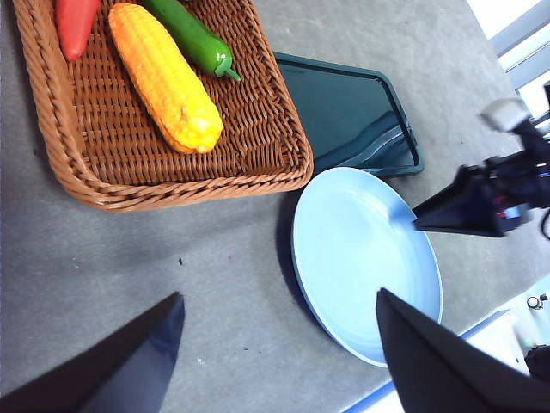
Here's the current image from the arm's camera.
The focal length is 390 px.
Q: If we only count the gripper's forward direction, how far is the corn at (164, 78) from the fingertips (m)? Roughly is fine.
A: 0.20 m ahead.
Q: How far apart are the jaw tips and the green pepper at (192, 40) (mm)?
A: 297 mm from the fingertips.
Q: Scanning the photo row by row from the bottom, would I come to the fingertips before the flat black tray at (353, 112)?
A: Yes.
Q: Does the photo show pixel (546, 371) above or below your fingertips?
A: In the photo, pixel (546, 371) is below the fingertips.
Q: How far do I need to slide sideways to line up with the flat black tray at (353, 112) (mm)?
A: Looks like 93 mm right.
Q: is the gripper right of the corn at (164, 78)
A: Yes.
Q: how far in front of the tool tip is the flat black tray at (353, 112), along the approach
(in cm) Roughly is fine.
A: Roughly 42 cm.
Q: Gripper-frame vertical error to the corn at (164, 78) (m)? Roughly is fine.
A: It's 0.06 m up.
